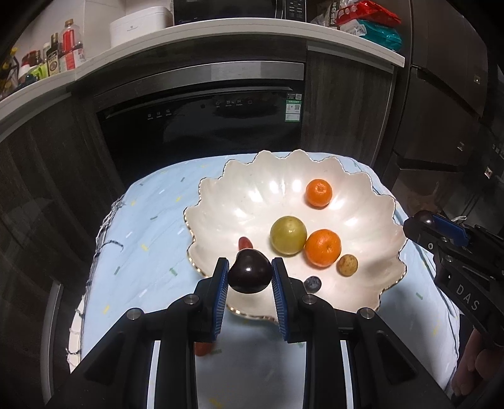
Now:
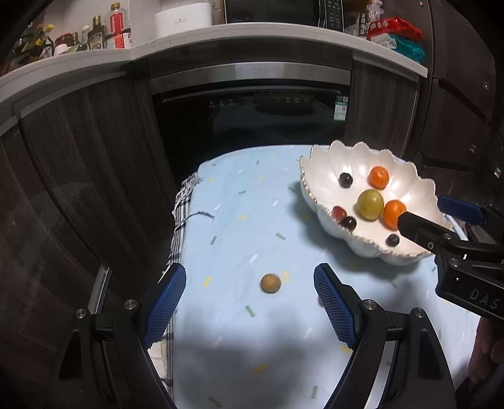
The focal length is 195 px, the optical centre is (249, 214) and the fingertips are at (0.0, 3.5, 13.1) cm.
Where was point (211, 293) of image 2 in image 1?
[108, 320]
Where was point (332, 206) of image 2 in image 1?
[239, 236]
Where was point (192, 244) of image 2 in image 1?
[100, 274]
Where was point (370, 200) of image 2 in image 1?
[283, 231]
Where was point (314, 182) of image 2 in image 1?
[222, 205]
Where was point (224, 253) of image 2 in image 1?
[122, 283]
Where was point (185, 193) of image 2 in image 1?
[110, 217]
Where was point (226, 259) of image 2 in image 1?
[122, 290]
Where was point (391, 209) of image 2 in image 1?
[314, 243]
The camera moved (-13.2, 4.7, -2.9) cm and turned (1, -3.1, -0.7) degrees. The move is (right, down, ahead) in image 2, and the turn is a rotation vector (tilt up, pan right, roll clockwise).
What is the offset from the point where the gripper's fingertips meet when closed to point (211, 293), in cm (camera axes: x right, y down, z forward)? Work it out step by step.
Match in image 1: (108, 320)
Lens distortion: too large to triangulate
Depth ≈ 21.2 cm
Right of the camera ≈ -4.4 cm
Down from the camera ≈ 9.2 cm
Offset = (right, down, depth) - fingertips = (-4.4, 9.2, 21.2) - (0.0, 3.5, 13.1) = (-4.4, 5.7, 8.1) cm
Between the fingers? no
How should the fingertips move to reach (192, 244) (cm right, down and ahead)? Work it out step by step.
Match in image 1: (100, 274)
Lens distortion: too large to triangulate
Depth ≈ 26.1 cm
Right of the camera ≈ -7.9 cm
Down from the camera ≈ 4.2 cm
Offset = (right, down, depth) - fingertips = (-7.9, 4.2, 26.1) - (0.0, 3.5, 13.1) = (-7.9, 0.7, 13.0) cm
Between the fingers? no
